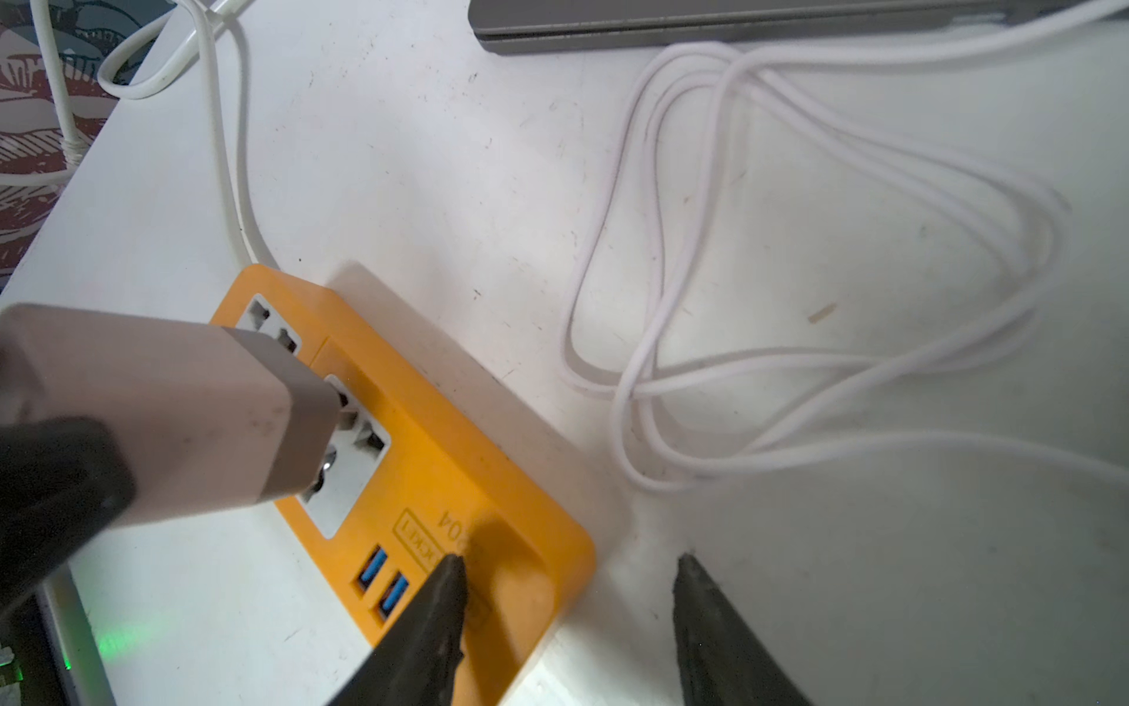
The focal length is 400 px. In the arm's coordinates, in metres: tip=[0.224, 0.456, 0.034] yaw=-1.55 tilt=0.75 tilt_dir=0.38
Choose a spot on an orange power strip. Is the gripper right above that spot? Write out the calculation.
Orange power strip: at (464, 477)
Where the gripper would land: (566, 576)
Offset right in the image ≈ -0.026 m
Offset up in the image ≈ 0.022 m
Image right, in the arm's axes = (cos(yaw), sin(yaw)) = (cos(-1.55), sin(-1.55)) = (0.021, -1.000)
Image up, in the arm's axes = (-sin(yaw), cos(yaw)) = (1.000, 0.021)
Move = offset right · image right + offset up · image up = -0.026 · (0.021, -1.000) + 0.022 · (1.000, 0.021) = (0.021, 0.026) m
Target = tip + move = (0.224, 0.456) + (0.021, 0.026) = (0.245, 0.482) m
Distance to move = √(0.021² + 0.026²) = 0.033 m
Lined up (within 0.02 m)? 0.033 ≥ 0.02, so no
